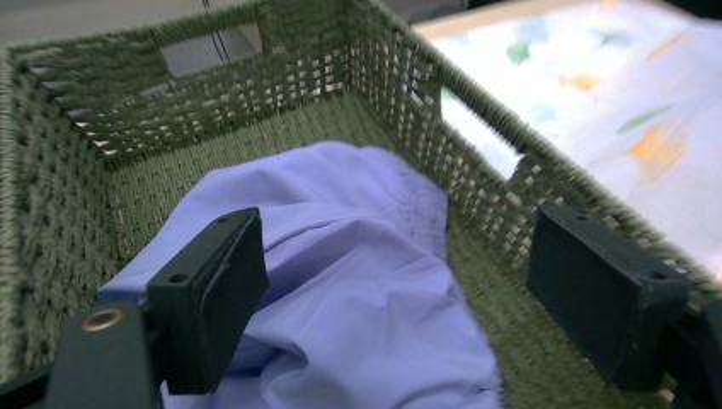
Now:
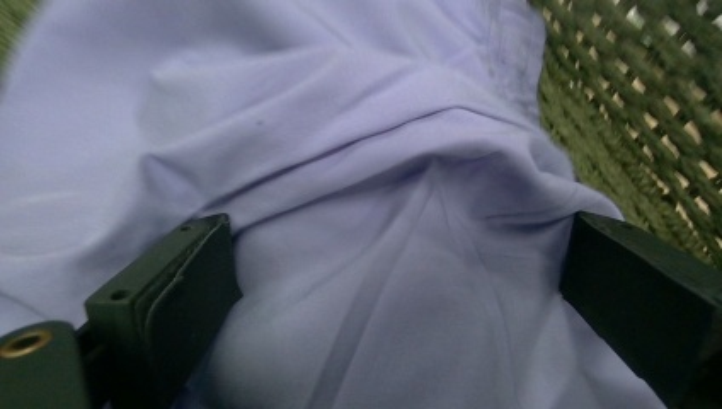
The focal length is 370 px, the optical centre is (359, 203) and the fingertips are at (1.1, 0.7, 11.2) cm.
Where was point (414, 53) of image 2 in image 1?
[360, 207]
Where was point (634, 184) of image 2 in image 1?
[513, 286]
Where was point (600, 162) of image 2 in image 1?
[490, 273]
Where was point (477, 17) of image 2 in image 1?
[403, 192]
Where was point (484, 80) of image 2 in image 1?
[401, 222]
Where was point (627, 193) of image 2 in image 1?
[508, 291]
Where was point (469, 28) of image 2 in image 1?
[398, 198]
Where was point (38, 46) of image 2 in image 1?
[183, 204]
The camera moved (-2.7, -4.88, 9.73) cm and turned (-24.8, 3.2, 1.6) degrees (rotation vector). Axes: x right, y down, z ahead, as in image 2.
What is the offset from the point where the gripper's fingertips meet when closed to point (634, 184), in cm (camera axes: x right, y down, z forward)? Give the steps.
Match in image 1: (513, 286)
Lens distortion: small
With the camera's turn undone = (513, 286) rotated by (24.8, -3.2, -1.6) degrees = (489, 119)
Parallax in x = 489 - 634 = -145 px
Pixels from centre = 489 - 359 = 130 px
Depth = (focal length × move right - pixels from centre × move ahead) / parallax = (370 × (-2.7) - 130 × 9.73) / (-145) = (-999 - 1264.9) / (-145) = -2263.9 / (-145) = 15.6 cm
Right of the camera = (x - centre x) × depth / focal length = (634 - 359) × 15.6 / 370 = 11.6 cm
Down from the camera = (y - centre y) × depth / focal length = (184 - 203) × 15.6 / 370 = -0.8 cm
From the fingertips = (right, down, depth) - fingertips = (11.6, -0.8, 15.6) - (1.1, 0.7, 11.2) = (10.5, -1.5, 4.4) cm
If I closed now, would that point be between the fingertips? no
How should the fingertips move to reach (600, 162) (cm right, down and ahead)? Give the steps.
Match in image 1: (490, 273)
Lens distortion: small
With the camera's turn undone = (490, 273) rotated by (24.8, -3.2, -1.6) degrees = (468, 107)
Parallax in x = 468 - 600 = -132 px
Pixels from centre = 468 - 359 = 109 px
Depth = (focal length × move right - pixels from centre × move ahead) / parallax = (370 × (-2.7) - 109 × 9.73) / (-132) = (-999 - 1060.57) / (-132) = -2059.57 / (-132) = 15.6 cm
Right of the camera = (x - centre x) × depth / focal length = (600 - 359) × 15.6 / 370 = 10.2 cm
Down from the camera = (y - centre y) × depth / focal length = (162 - 203) × 15.6 / 370 = -1.7 cm
From the fingertips = (right, down, depth) - fingertips = (10.2, -1.7, 15.6) - (1.1, 0.7, 11.2) = (9.1, -2.4, 4.4) cm
If I closed now, would that point be between the fingertips? no
